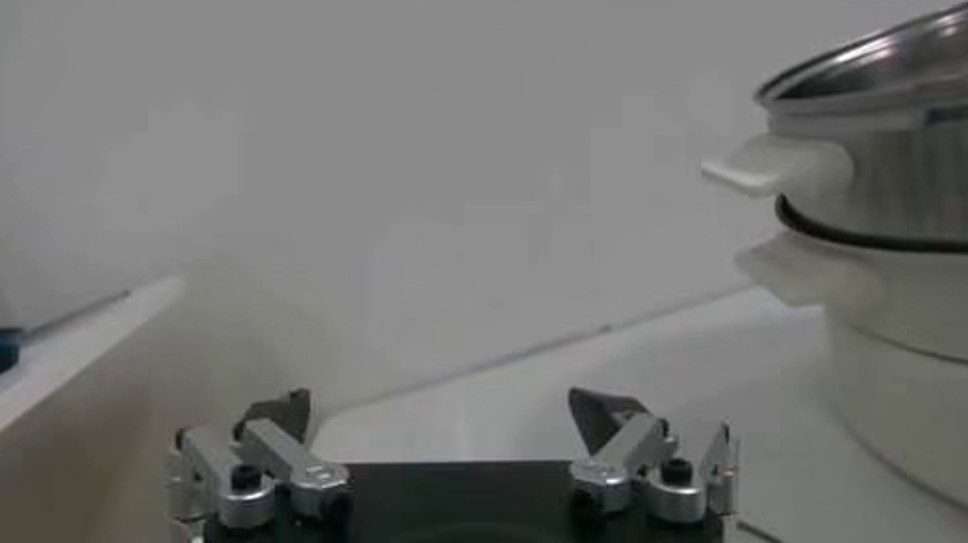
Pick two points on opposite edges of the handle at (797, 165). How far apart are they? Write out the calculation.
Actual size ≈ 7.5 cm
Edge pixels: (702, 165), (852, 165)
Size in the image = 852 − 702 = 150 px
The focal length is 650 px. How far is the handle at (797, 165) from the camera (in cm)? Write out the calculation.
Distance from the camera = focal length × actual size / size in the image = 650 × 7.5 / 150 = 32.5 cm
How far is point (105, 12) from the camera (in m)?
0.653
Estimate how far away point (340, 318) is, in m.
0.705
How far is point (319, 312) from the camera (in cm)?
70.6
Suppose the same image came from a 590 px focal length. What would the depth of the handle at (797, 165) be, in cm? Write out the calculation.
Distance from the camera = focal length × actual size / size in the image = 590 × 7.5 / 150 = 29.5 cm
